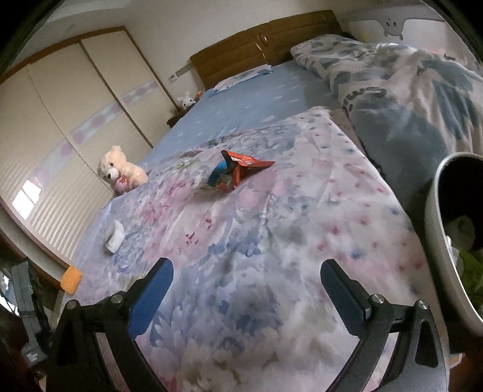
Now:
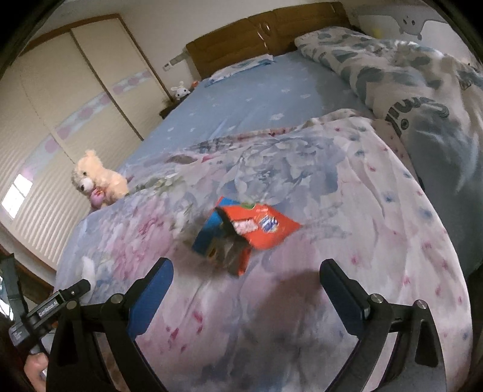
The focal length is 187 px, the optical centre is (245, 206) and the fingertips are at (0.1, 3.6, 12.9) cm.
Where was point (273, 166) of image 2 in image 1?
[257, 142]
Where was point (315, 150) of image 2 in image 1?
[283, 131]
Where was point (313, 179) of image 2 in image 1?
[280, 145]
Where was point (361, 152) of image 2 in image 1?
[312, 128]
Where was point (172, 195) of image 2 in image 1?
[190, 169]
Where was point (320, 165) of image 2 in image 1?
[285, 138]
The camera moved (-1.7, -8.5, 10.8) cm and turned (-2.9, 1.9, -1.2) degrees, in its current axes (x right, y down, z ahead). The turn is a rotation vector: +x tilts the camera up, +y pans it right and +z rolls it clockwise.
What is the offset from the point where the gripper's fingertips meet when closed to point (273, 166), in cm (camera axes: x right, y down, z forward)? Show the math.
Same point in image 1: (257, 142)
Lens distortion: too large to triangulate
Estimated depth ≈ 20.7 cm
Right of the camera ≈ 3.1 cm
Down from the camera ≈ -4.6 cm
From the fingertips = (right, down, depth) - fingertips = (3.1, -4.6, 20.7) - (0.1, 3.6, 12.9) = (3.0, -8.2, 7.8) cm
Would closing now pinch that exact spot? no
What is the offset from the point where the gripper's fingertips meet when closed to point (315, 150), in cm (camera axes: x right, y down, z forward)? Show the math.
Same point in image 1: (283, 131)
Lens distortion: small
Without the rotation = (283, 131) rotated by (2.9, -1.9, 1.2) degrees = (279, 121)
Shift in x = 279 - 315 = -36 px
Pixels from centre = 279 - 245 = 34 px
Depth = (focal length * move right - pixels from centre * move ahead) / shift = (187 * (-1.7) - 34 * 10.8) / (-36) = (-317.9 - 367.2) / (-36) = -685.1 / (-36) = 19.0 cm
Right of the camera ≈ 7.7 cm
Down from the camera ≈ -6.2 cm
From the fingertips = (right, down, depth) - fingertips = (7.7, -6.2, 19.0) - (0.1, 3.6, 12.9) = (7.6, -9.8, 6.1) cm
Would closing now pinch that exact spot? no
